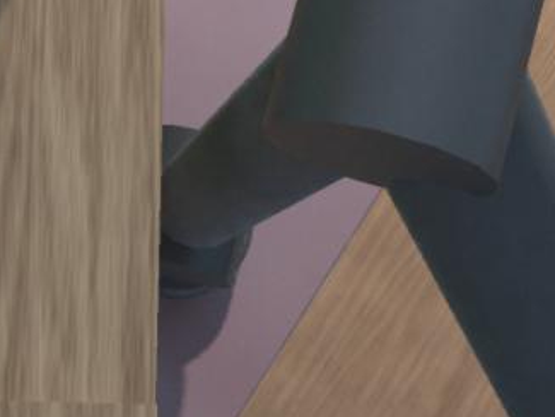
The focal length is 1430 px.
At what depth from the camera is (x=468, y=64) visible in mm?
446

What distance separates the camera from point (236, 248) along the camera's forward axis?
2.986ft

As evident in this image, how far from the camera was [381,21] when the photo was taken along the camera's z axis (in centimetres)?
44.5

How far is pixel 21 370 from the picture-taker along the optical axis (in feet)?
1.202

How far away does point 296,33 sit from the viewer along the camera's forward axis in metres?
0.468

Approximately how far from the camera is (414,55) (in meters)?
0.442

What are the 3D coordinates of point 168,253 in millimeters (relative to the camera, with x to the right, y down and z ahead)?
(-67, 28, 883)

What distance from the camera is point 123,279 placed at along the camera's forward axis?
37.4 centimetres

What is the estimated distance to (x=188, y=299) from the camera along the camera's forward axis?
1025 mm

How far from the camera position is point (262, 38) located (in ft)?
3.478

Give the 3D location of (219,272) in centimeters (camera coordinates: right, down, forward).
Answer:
(-3.6, 4.0, 89.7)

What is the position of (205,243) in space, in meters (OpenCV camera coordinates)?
(-0.043, 0.021, 0.857)
